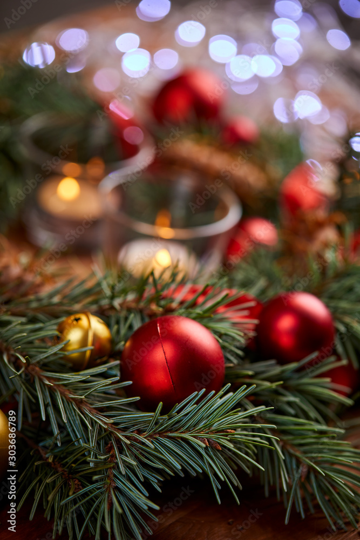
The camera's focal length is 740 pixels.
Looking at this photo, what's the depth of the matte red bauble at (171, 362)?
1. 11 in
2. 18 in
3. 4 in
4. 6 in

1

Check which of the tealight candle at (156, 257) and the golden jingle bell at (84, 338) is farther from the camera.
1. the golden jingle bell
2. the tealight candle

2

How far off is point (345, 455) from whoever took this picture?
1. 11 in
2. 6 in
3. 3 in

1

